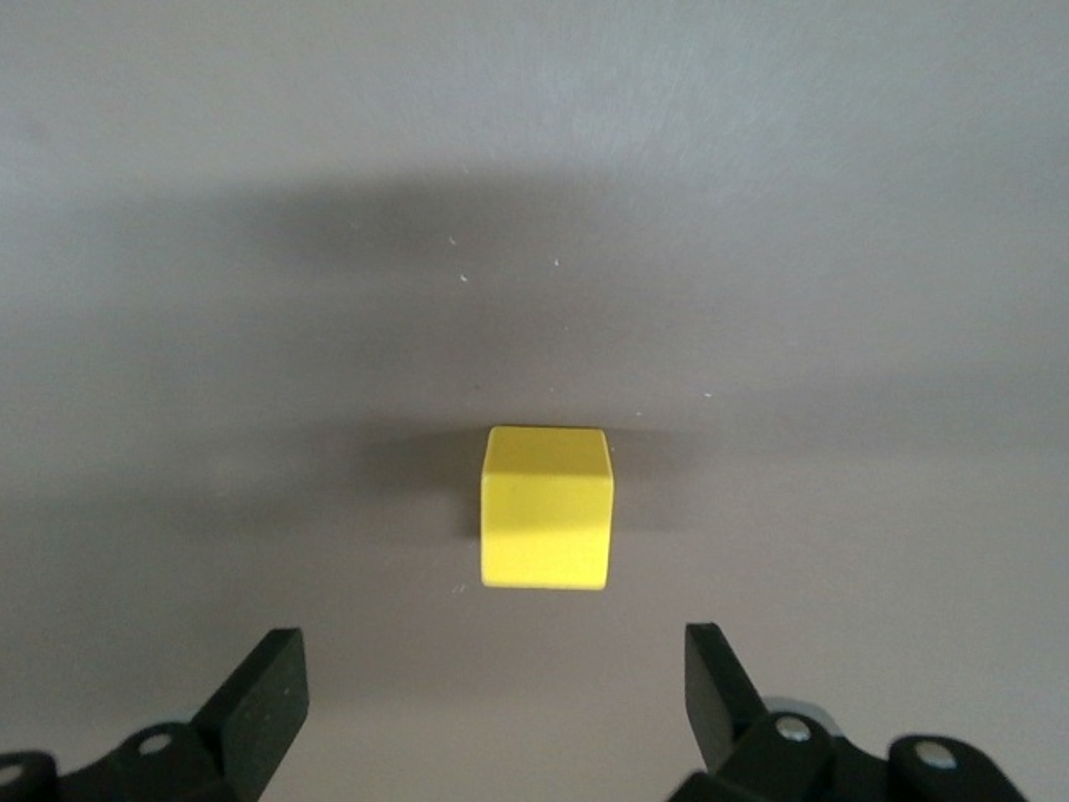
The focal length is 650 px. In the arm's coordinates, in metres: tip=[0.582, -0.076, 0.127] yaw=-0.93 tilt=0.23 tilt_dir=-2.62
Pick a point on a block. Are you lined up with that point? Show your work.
Block: pixel (545, 510)
Where the gripper would land: (514, 479)
Error right in the picture ≈ 0.012 m
Error up in the picture ≈ -0.013 m
Picture right, in the arm's axes = (cos(yaw), sin(yaw)) = (cos(-0.93), sin(-0.93)) = (0.598, -0.802)
Picture up, in the arm's axes = (-sin(yaw), cos(yaw)) = (0.802, 0.598)
Move = error right × picture right + error up × picture up = 0.012 × (0.598, -0.802) + (-0.013) × (0.802, 0.598) = (-0.003, -0.017) m
New position = tip + move = (0.582, -0.076) + (-0.003, -0.017) = (0.579, -0.093) m
Length of the move = √((-0.003)² + (-0.017)²) = 0.017 m
Lined up (within 0.02 m)? 0.017 < 0.02, so yes
